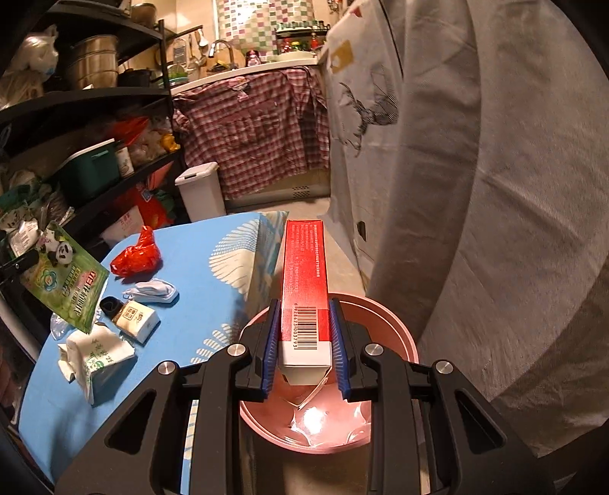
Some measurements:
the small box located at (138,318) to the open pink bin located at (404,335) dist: 38.4 centimeters.
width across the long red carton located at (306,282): 2.4 centimeters.
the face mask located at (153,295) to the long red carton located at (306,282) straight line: 32.1 centimeters.
